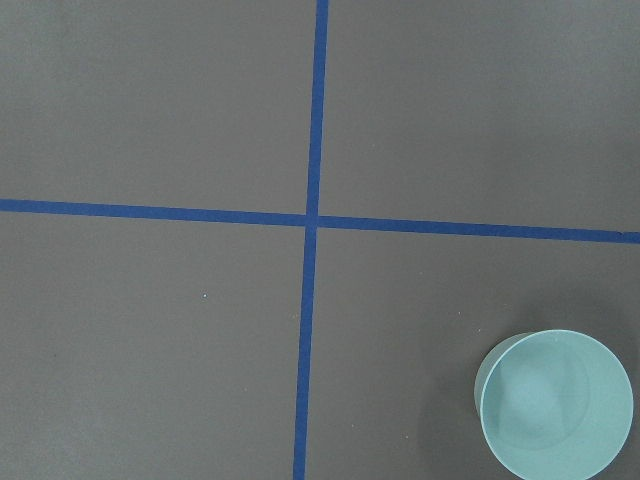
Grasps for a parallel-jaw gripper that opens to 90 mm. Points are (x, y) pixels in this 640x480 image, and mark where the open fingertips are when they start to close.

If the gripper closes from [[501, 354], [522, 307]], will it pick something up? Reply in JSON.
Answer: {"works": false, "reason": "slips"}

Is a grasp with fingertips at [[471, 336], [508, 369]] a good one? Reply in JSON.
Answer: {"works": true}

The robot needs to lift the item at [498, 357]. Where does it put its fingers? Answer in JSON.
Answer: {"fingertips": [[475, 342], [504, 364]]}

